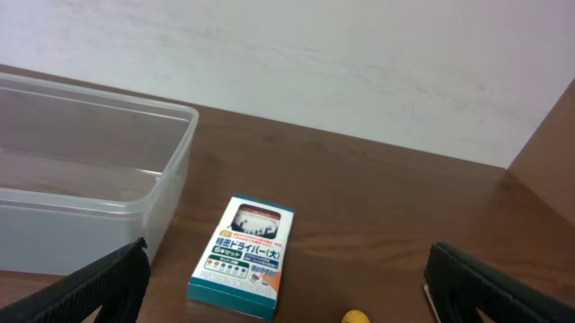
The distance from the camera to the spot at (331, 266) is 0.317 m.
The distance of the spot at (489, 126) from the spot at (266, 81) is about 0.486 m.
The spot at (169, 190) is at a depth of 0.277 m.
Looking through the camera, the spot at (389, 25) is about 0.525 m away.
The real-world distance between the spot at (65, 212) and the spot at (169, 190) is approximately 0.088 m.
Along the camera's viewing axis, the spot at (65, 212) is 0.201 m out.
Ranking the spot at (204, 165) and the spot at (266, 81) by depth, the farther comes out as the spot at (266, 81).
The spot at (489, 126) has a depth from the camera of 0.623 m.
